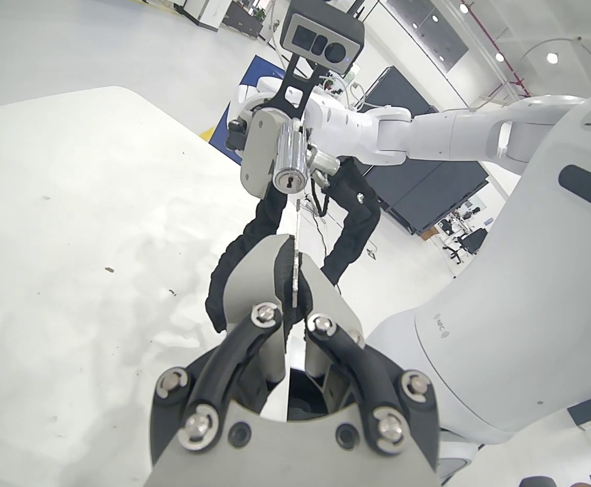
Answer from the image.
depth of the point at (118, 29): 2.5 m.
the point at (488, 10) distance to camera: 4.4 m.
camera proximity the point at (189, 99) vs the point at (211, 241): The point at (211, 241).
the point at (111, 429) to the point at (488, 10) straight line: 7.3 m.
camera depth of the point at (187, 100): 2.4 m.
